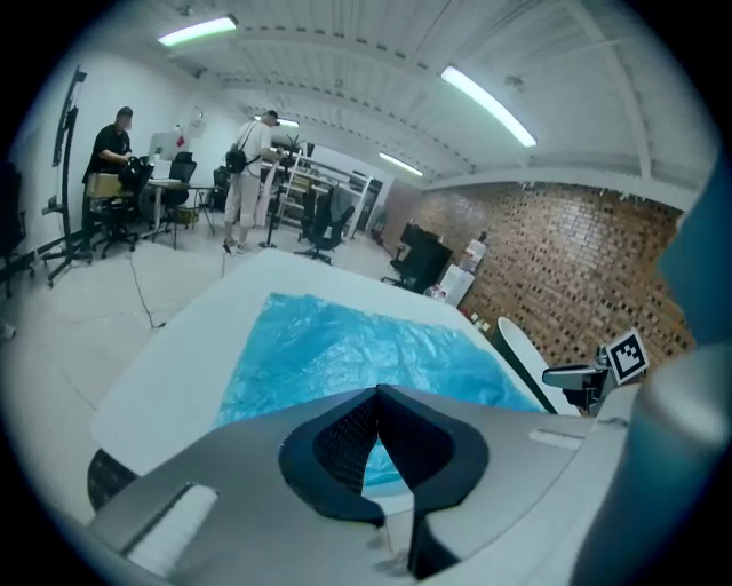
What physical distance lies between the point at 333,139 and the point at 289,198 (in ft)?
6.515

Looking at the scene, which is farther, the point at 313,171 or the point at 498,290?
the point at 313,171

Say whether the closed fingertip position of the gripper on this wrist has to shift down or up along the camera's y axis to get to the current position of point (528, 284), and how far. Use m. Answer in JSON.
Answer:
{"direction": "up", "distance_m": 0.172}

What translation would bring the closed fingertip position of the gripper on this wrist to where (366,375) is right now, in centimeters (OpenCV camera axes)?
(-1.3, 7.1, 14.1)

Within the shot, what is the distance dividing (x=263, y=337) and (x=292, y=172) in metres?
4.947

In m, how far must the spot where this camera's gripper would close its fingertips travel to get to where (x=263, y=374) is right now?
0.166

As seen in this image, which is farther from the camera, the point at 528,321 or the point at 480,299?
the point at 480,299

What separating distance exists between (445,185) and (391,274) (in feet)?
8.523

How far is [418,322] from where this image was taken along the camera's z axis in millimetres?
483

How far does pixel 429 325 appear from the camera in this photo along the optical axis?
478mm

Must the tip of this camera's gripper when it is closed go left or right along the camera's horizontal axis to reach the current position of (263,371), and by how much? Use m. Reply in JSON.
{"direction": "left", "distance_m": 0.142}

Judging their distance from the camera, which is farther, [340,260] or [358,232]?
[358,232]

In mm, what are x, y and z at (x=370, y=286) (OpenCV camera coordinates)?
(2, -28, 565)

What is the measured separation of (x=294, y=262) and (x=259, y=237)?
2849 millimetres

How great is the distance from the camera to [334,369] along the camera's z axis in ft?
0.787

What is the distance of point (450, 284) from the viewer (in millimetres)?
2291

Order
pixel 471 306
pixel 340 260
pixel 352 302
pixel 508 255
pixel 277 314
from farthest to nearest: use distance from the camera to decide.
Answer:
pixel 340 260, pixel 471 306, pixel 508 255, pixel 352 302, pixel 277 314

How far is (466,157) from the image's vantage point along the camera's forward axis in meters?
2.529

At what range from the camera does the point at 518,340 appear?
1338mm

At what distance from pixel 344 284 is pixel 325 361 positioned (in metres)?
0.292

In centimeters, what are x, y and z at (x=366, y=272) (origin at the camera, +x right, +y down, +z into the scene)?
(-5.3, -39.9, 307.8)

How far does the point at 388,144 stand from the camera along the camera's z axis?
11.331 ft

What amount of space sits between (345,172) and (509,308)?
4538 mm

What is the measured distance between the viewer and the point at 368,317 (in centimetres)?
39.3

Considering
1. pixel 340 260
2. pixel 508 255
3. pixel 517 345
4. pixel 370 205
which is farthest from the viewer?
pixel 370 205

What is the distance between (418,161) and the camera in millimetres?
3745

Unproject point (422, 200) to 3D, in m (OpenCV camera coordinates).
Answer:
(1.573, -2.801, 4.630)
